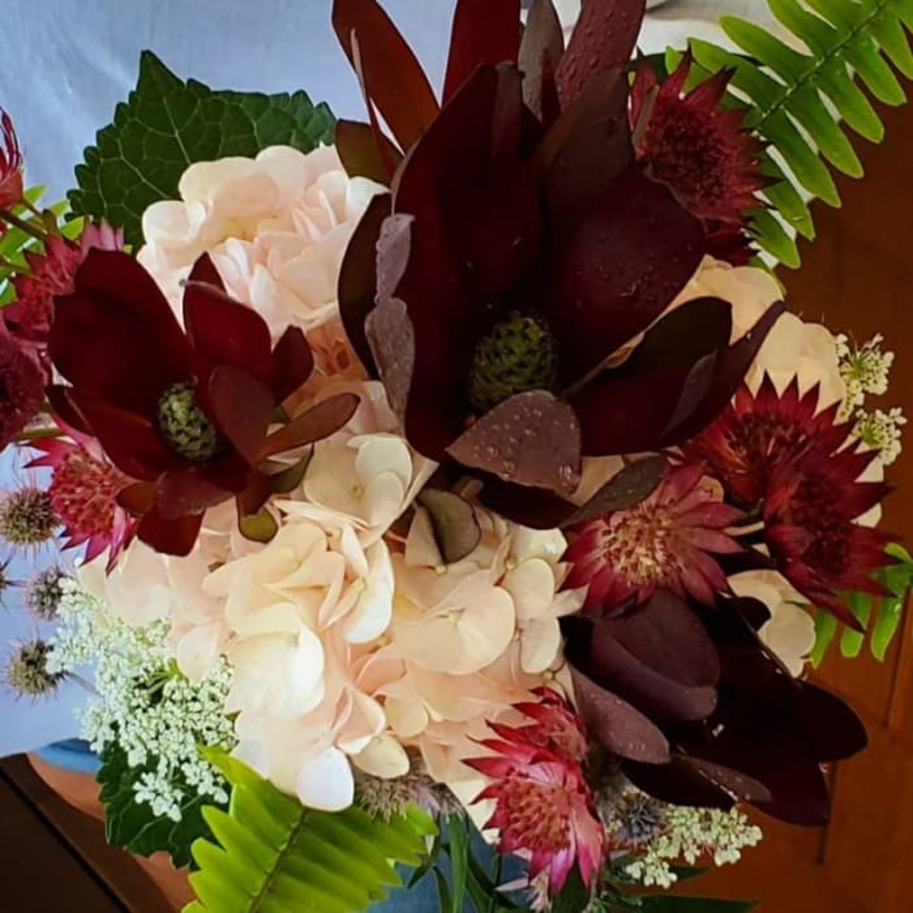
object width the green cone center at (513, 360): 2 centimeters.
